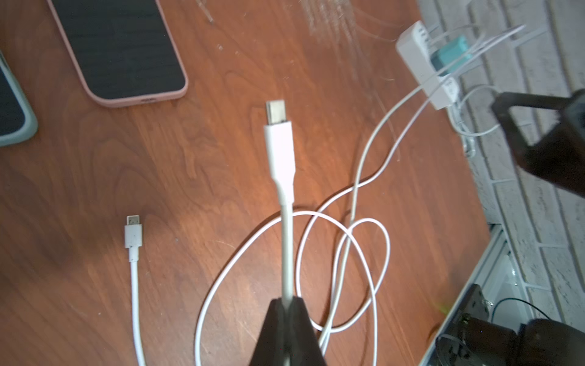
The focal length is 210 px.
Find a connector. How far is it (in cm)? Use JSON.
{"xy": [132, 229], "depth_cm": 16.0}
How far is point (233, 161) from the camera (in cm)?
20.7
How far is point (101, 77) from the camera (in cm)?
16.1
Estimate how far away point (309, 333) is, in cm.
7.0
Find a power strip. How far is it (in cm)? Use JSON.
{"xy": [413, 44], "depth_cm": 36.8}
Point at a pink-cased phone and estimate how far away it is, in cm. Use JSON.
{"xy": [149, 98], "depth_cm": 17.4}
